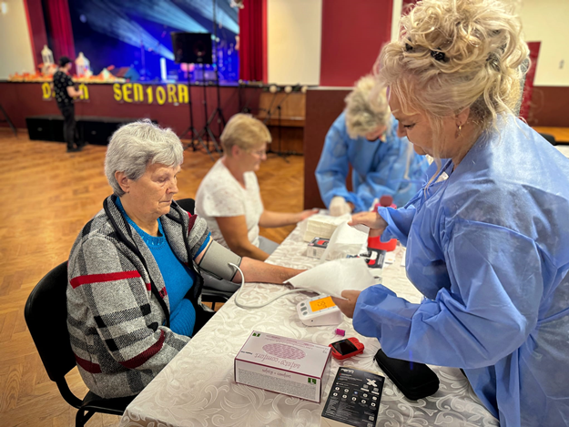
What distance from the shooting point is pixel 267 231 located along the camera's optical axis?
3789 millimetres

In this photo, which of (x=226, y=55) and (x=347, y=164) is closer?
(x=347, y=164)

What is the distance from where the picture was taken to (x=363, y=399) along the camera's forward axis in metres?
0.81

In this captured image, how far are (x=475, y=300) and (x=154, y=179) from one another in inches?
36.8

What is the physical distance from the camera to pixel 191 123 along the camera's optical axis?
7.54 metres

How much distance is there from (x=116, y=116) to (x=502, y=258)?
933cm

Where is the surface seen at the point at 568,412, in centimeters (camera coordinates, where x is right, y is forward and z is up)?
(53, 74, -37)

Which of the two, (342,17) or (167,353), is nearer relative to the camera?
(167,353)

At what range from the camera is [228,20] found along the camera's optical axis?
8164 millimetres

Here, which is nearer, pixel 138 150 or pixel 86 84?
pixel 138 150

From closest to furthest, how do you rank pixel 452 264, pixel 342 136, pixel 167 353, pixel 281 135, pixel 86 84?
1. pixel 452 264
2. pixel 167 353
3. pixel 342 136
4. pixel 281 135
5. pixel 86 84

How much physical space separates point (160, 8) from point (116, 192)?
29.4 feet

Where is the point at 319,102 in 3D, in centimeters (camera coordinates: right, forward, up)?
(29, 337, 94)

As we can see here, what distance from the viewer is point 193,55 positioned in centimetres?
653

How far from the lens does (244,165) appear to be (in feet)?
6.64

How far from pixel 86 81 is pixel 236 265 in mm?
9066

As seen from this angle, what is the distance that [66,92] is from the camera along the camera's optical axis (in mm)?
7121

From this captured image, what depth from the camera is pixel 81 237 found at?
1112mm

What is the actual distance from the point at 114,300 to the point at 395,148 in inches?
76.7

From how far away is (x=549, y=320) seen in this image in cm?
72

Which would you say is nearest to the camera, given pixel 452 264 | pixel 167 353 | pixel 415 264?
pixel 452 264

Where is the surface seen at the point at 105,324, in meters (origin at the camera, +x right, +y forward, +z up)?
(-0.47, 1.04, -0.29)

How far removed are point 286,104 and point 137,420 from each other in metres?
6.73
